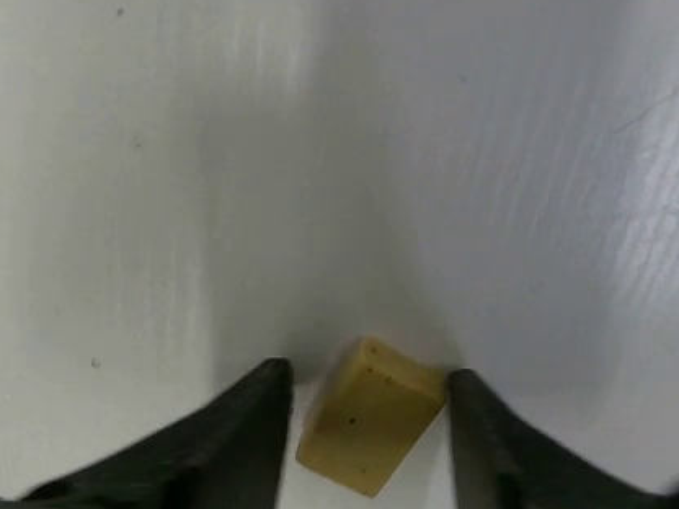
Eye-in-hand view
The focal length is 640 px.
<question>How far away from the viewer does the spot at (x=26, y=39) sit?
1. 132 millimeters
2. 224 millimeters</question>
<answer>1.</answer>
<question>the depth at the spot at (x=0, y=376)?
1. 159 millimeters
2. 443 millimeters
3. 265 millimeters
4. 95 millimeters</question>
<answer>1.</answer>
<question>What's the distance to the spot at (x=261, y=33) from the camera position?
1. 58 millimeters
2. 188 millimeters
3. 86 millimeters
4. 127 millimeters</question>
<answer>4.</answer>
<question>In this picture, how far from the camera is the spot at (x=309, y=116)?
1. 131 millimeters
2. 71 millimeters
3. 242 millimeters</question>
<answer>1.</answer>
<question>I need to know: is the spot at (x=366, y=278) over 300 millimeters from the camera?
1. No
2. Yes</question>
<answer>1.</answer>
